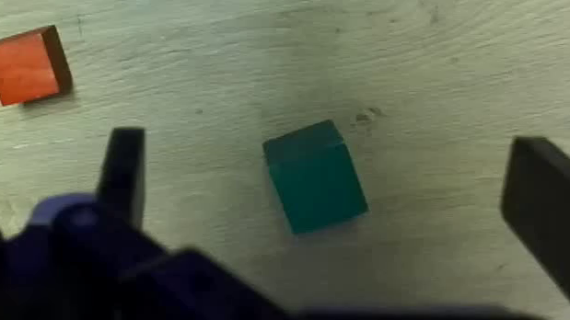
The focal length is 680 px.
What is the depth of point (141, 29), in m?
0.445
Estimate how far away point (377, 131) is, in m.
0.457
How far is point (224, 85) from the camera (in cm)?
45.2
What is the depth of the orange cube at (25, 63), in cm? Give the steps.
Physical size ≈ 4.2 cm
Opposite edges: (17, 34), (36, 98)
Size in the image = √((36 - 17)² + (98 - 34)²) = 67 px
Distance = focal length × physical size / size in the image = 680 × 4.2 / 67 = 42.6 cm
